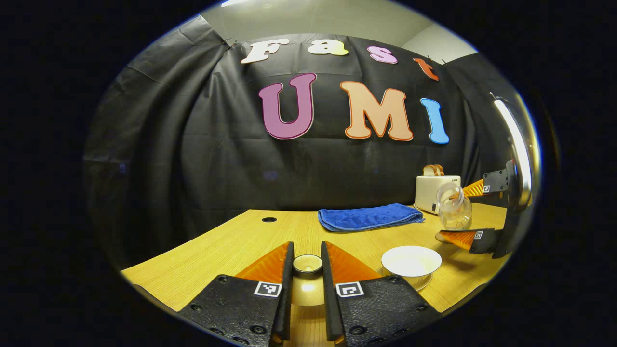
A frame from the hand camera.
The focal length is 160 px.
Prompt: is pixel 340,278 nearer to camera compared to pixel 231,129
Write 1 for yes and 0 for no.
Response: 1

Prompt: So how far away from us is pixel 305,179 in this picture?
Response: About 64.9 cm.

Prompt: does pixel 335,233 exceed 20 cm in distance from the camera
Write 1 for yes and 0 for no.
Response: 1

